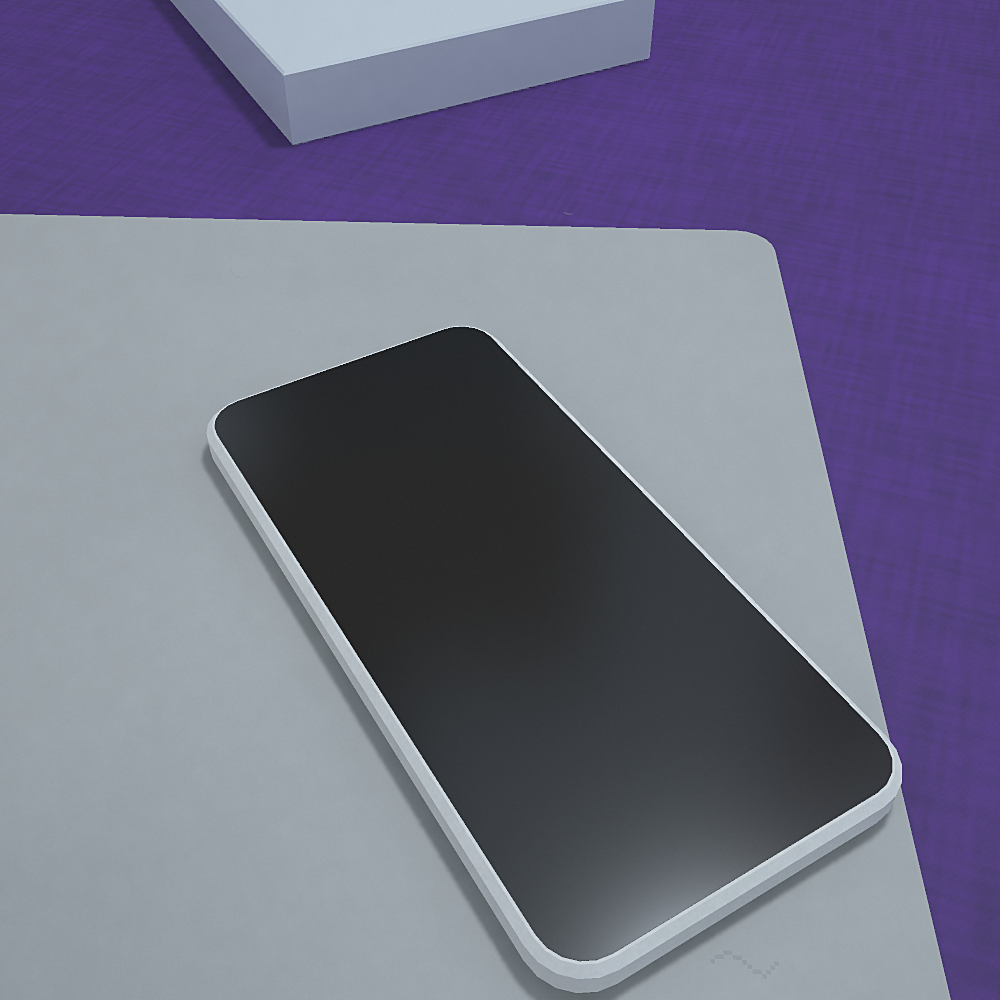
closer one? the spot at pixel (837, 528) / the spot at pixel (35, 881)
Going with the spot at pixel (35, 881).

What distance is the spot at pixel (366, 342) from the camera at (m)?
0.294 meters, roughly.

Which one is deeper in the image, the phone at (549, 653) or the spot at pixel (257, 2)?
The spot at pixel (257, 2), by depth.

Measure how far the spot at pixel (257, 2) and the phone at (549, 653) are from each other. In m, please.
Close to 0.274 meters.

